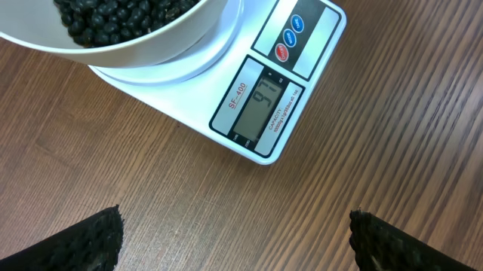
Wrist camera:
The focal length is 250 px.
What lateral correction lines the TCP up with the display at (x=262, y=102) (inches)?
right: 0.7
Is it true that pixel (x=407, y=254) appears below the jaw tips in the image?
yes
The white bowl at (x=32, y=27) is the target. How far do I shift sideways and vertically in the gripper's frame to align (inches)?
left: 5.1 and up: 2.6
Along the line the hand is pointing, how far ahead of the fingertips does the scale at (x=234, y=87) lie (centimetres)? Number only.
12.4
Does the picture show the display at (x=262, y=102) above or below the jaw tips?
above
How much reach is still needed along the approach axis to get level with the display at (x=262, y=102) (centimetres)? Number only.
12.2
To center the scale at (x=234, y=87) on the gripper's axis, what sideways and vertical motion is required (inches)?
left: 0.2 and up: 0.8
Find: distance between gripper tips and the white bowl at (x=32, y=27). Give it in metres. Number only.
0.173
